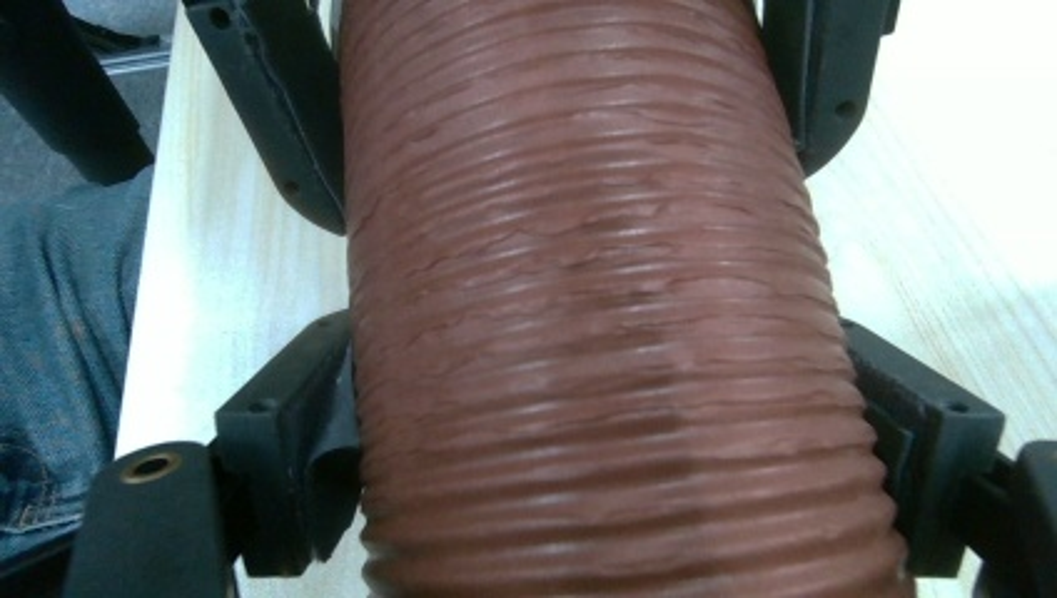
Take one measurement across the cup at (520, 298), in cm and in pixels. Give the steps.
Physical span: about 6.3 cm
Edge pixels: (352, 298), (831, 298)
Span in the image = 831 - 352 = 479 px
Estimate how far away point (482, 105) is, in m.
0.063
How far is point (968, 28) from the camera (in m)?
0.235
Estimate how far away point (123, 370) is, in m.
0.229
